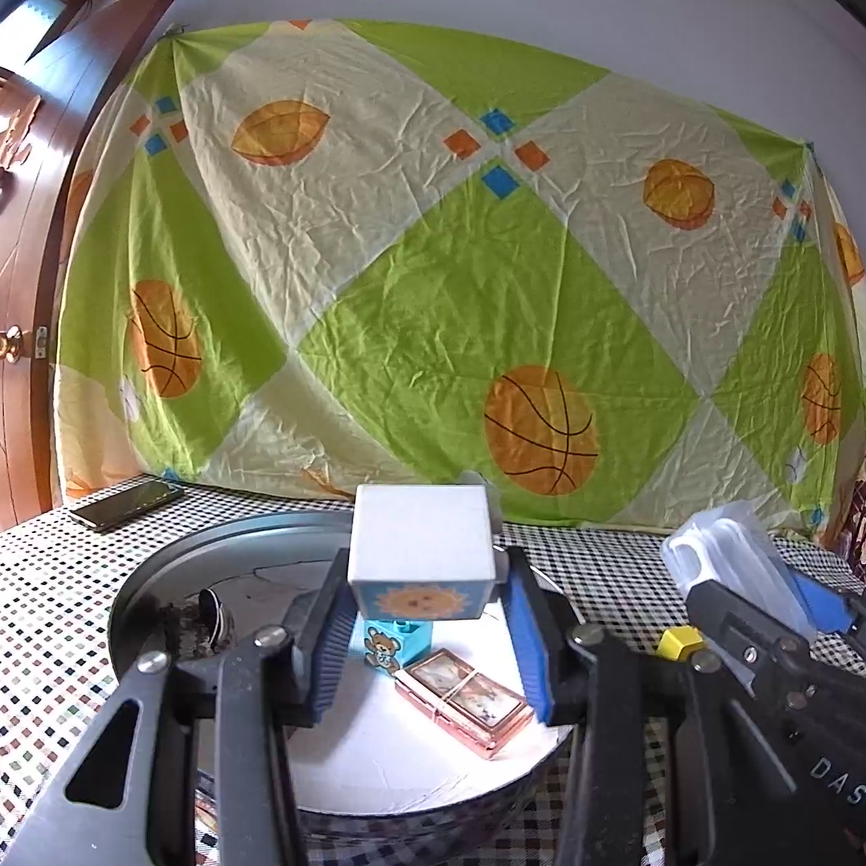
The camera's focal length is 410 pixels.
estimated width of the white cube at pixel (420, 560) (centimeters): 3.7
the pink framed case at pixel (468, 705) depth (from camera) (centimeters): 18.8
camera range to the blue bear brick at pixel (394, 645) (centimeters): 21.8
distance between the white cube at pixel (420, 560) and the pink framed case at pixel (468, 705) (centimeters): 13.8
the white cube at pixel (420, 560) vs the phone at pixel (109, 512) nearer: white cube
